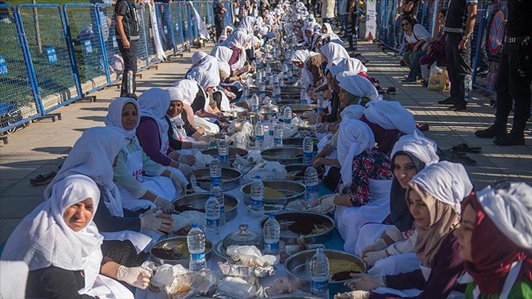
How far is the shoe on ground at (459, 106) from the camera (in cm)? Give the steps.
Opposite edges: (448, 108), (466, 105)
True size: about 31.4 cm
Apparent size = sqrt((466 - 448)^2 + (108 - 105)^2) = 18 px
Focal length: about 520 px
Distance from the camera = focal length * true size / apparent size = 520 * 31.4 / 18 = 907.1 cm
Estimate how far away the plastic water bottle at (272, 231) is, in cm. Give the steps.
Opposite edges: (271, 213), (271, 254)
True size: about 29.7 cm
Apparent size = 254 - 213 = 41 px
Distance from the camera = focal length * true size / apparent size = 520 * 29.7 / 41 = 376.7 cm
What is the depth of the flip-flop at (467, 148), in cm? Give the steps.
Opposite edges: (449, 148), (481, 150)
True size: about 40.6 cm
Apparent size = sqrt((481 - 449)^2 + (150 - 148)^2) = 32 px
Distance from the camera = focal length * true size / apparent size = 520 * 40.6 / 32 = 659.8 cm
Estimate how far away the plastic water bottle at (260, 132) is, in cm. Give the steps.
Opposite edges: (259, 119), (259, 149)
True size: about 36.6 cm
Apparent size = 149 - 119 = 30 px
Distance from the camera = focal length * true size / apparent size = 520 * 36.6 / 30 = 634.4 cm
